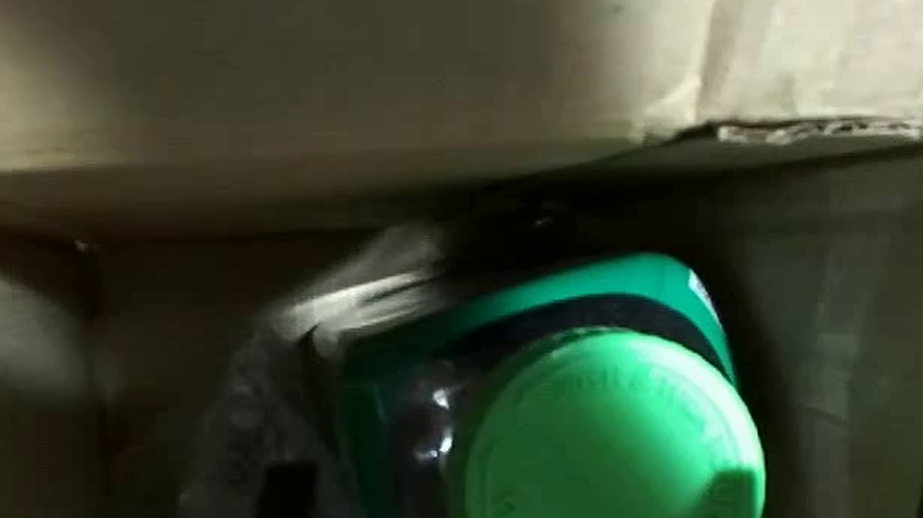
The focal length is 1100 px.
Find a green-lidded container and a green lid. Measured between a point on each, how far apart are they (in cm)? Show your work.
Green-lidded container: at (547, 433), depth ~ 20.1 cm
Green lid: at (608, 463), depth ~ 20.2 cm
Gap across the image ~ 1.2 cm
Depth gap = 20.2 - 20.1 = 0.1 cm
Straight-line distance = sqrt(gap across the image**2 + depth gap**2) = sqrt(1.2**2 + 0.1**2) = 1.2 cm
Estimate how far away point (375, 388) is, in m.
0.237
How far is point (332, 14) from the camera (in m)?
0.144
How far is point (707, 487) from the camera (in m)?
0.204
